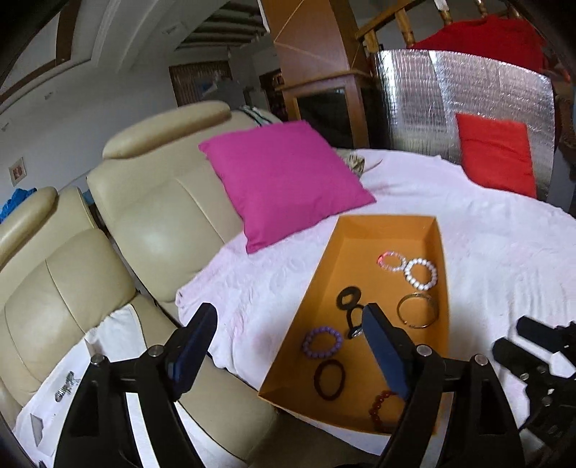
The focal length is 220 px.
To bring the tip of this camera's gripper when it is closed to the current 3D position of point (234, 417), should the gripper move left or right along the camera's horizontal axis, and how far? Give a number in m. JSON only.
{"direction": "left", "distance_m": 0.079}

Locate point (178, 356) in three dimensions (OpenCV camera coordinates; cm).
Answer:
(-4.0, 4.0, 6.7)

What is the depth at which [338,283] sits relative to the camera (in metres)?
0.37

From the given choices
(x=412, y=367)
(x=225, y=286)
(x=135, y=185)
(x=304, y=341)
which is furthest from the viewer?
(x=135, y=185)

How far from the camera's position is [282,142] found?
0.57 metres

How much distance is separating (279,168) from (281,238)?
0.18 meters

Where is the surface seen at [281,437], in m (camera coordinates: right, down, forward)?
(-0.011, 0.328, 0.277)

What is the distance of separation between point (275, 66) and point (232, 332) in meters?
5.29

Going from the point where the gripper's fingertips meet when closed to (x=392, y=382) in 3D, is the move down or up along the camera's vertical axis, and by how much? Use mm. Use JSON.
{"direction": "down", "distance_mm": 18}

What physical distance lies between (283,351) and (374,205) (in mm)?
491

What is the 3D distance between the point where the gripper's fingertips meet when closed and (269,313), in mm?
256

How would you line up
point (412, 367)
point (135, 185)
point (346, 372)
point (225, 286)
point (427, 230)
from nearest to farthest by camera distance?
point (412, 367)
point (346, 372)
point (427, 230)
point (225, 286)
point (135, 185)

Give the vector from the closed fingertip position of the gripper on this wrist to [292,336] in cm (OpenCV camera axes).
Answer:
(0.6, 8.1, 14.2)

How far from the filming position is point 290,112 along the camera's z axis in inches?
39.66

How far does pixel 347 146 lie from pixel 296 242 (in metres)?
0.72

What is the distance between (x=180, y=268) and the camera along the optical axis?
1.644 feet

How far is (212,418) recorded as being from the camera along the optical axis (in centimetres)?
23.8

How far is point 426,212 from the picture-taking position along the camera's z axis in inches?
19.55

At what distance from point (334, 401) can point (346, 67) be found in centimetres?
111.7

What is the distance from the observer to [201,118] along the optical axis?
652mm

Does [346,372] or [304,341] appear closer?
[346,372]

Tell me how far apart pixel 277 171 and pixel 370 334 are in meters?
0.49

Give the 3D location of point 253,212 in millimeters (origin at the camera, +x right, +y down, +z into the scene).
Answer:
(-80, -82, 511)

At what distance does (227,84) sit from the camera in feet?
10.95

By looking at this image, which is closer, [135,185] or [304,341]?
[304,341]

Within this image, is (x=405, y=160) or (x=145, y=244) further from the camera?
(x=405, y=160)

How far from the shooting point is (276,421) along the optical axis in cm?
27.8
